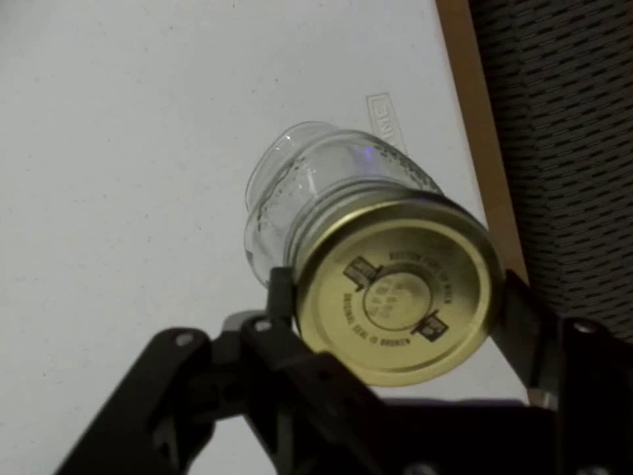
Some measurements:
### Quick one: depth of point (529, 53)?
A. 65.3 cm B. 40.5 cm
B.

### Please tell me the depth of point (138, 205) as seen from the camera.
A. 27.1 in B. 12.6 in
B.

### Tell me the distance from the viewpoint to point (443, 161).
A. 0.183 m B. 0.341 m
B.

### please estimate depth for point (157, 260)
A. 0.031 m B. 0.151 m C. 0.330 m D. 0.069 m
C.

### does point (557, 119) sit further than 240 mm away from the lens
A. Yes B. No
A.

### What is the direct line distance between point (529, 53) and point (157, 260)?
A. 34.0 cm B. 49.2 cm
A.

